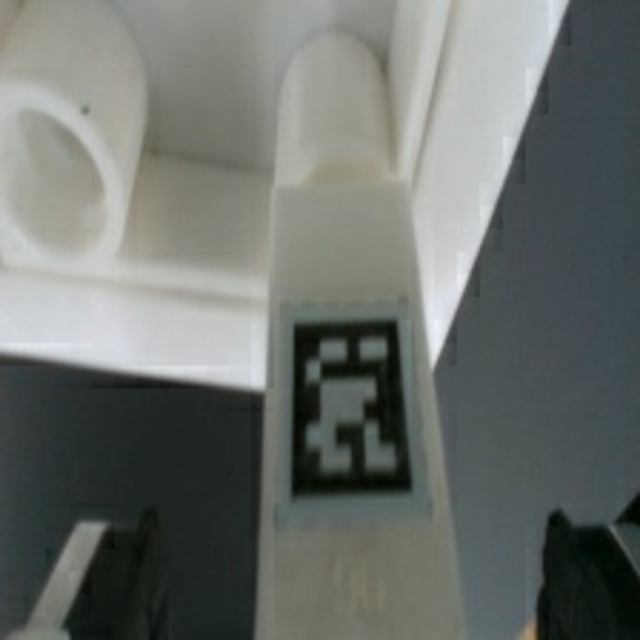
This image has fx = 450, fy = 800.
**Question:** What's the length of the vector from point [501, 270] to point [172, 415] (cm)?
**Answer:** 13.8 cm

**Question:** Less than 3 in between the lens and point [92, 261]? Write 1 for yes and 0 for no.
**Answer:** 0

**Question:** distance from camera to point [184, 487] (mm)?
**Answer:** 223 mm

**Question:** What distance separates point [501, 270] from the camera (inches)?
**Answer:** 6.5 in

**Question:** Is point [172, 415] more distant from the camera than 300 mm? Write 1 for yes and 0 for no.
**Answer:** 0

